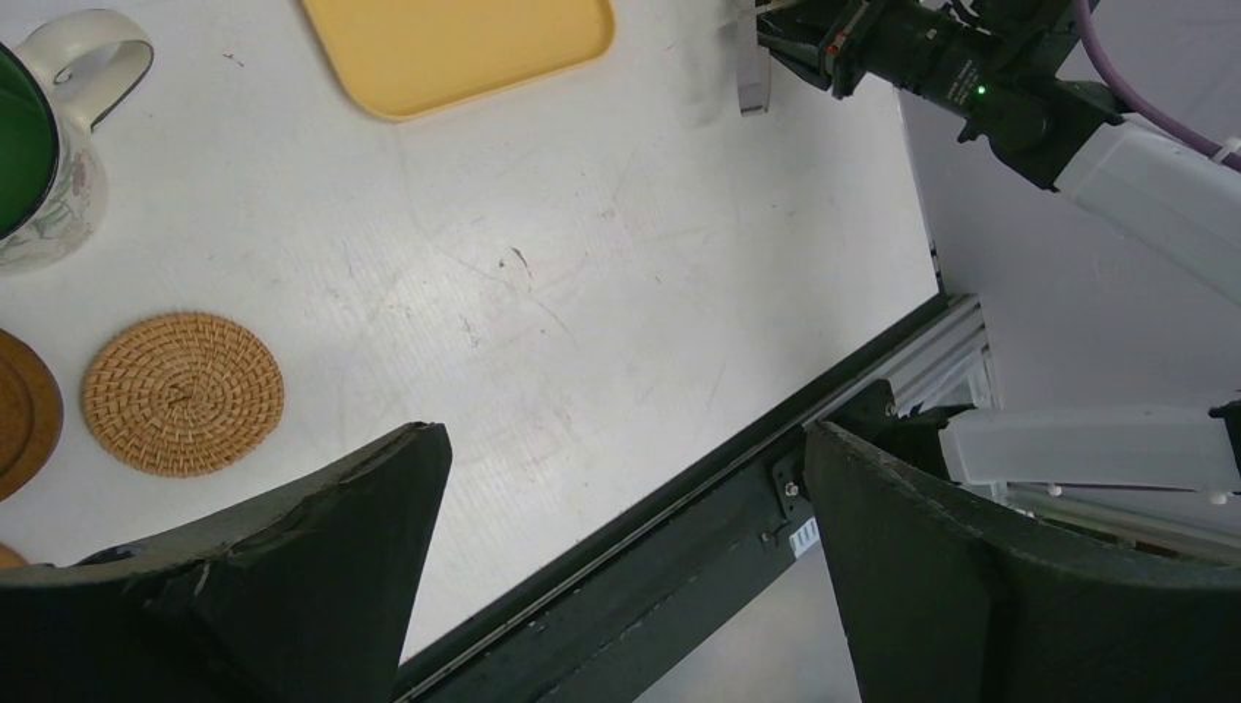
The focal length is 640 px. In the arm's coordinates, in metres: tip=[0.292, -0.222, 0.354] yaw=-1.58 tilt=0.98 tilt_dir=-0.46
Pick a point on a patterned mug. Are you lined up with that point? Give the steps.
Patterned mug: at (53, 186)
Spot straight below the gripper: (361, 373)
Error right in the picture: about -0.138 m
Error up in the picture: about 0.086 m
Picture right, in the arm's axes = (cos(yaw), sin(yaw)) = (cos(-1.58), sin(-1.58)) = (-0.009, -1.000)
Picture up, in the arm's axes = (-sin(yaw), cos(yaw)) = (1.000, -0.009)
Move = error right * picture right + error up * picture up = -0.138 * (-0.009, -1.000) + 0.086 * (1.000, -0.009) = (0.087, 0.137) m
New position = tip + move = (0.292, -0.222) + (0.087, 0.137) = (0.379, -0.085) m
Distance to move = sqrt(0.087^2 + 0.137^2) = 0.162 m
Lined up (within 0.02 m)? 0.162 >= 0.02, so no
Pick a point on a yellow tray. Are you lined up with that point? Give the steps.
Yellow tray: at (425, 54)
Spot straight below the gripper: (361, 373)
Error right in the picture: about 0.041 m
Error up in the picture: about 0.218 m
Picture right, in the arm's axes = (cos(yaw), sin(yaw)) = (cos(-1.58), sin(-1.58)) = (-0.009, -1.000)
Picture up, in the arm's axes = (-sin(yaw), cos(yaw)) = (1.000, -0.009)
Move = error right * picture right + error up * picture up = 0.041 * (-0.009, -1.000) + 0.218 * (1.000, -0.009) = (0.218, -0.043) m
New position = tip + move = (0.292, -0.222) + (0.218, -0.043) = (0.510, -0.265) m
Distance to move = sqrt(0.218^2 + (-0.043)^2) = 0.222 m
Lined up (within 0.02 m)? 0.222 >= 0.02, so no
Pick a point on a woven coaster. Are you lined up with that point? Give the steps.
Woven coaster: at (183, 391)
Spot straight below the gripper: (361, 373)
Error right in the picture: about -0.100 m
Error up in the picture: about -0.008 m
Picture right, in the arm's axes = (cos(yaw), sin(yaw)) = (cos(-1.58), sin(-1.58)) = (-0.009, -1.000)
Picture up, in the arm's axes = (-sin(yaw), cos(yaw)) = (1.000, -0.009)
Move = error right * picture right + error up * picture up = -0.100 * (-0.009, -1.000) + (-0.008) * (1.000, -0.009) = (-0.007, 0.100) m
New position = tip + move = (0.292, -0.222) + (-0.007, 0.100) = (0.285, -0.122) m
Distance to move = sqrt((-0.007)^2 + 0.100^2) = 0.100 m
Lined up (within 0.02 m)? 0.100 >= 0.02, so no
